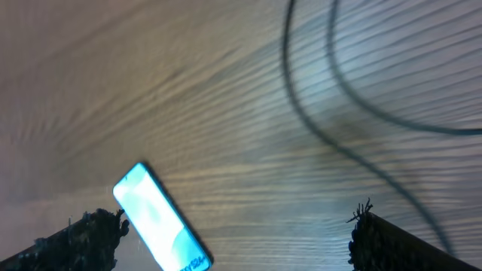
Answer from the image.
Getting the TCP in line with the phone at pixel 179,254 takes 75 millimeters to the left and 194 millimeters down.
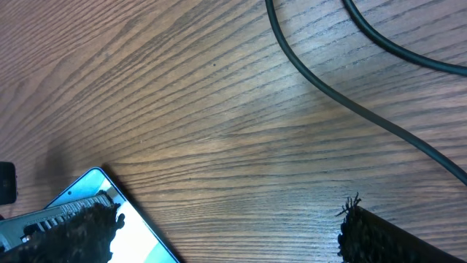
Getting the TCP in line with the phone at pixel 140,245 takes 95 millimeters to the left and 139 millimeters down.
